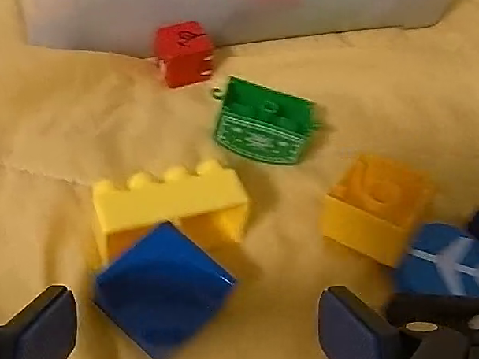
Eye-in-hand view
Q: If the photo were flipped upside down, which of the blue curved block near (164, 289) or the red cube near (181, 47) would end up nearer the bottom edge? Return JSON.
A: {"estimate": "the red cube"}
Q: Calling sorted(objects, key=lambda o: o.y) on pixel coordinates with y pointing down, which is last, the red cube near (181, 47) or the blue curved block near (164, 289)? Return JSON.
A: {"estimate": "the blue curved block"}
